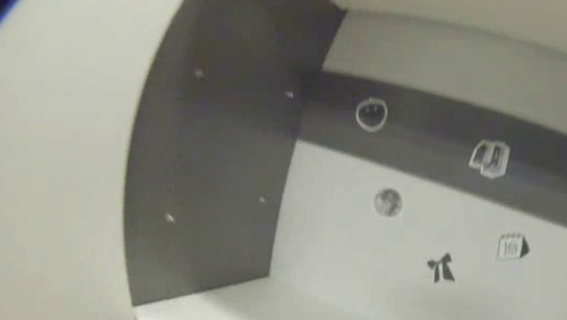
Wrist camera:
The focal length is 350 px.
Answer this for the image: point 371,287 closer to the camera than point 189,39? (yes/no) No
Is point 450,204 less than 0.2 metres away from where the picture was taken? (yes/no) No
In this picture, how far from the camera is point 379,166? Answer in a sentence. In camera coordinates, point 379,166 has a depth of 0.429 metres.
